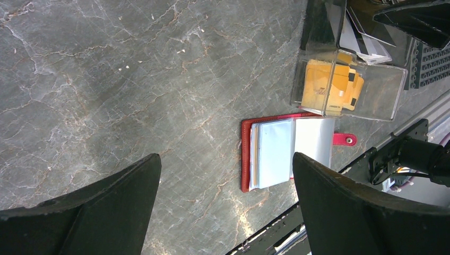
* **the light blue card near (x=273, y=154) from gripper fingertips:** 18.2 cm
